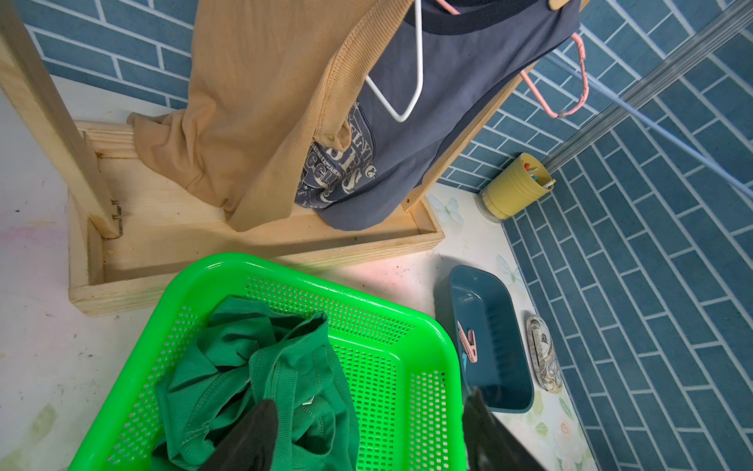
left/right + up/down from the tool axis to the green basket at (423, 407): 0.081 m right and 0.271 m down
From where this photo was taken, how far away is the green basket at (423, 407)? 0.382 m
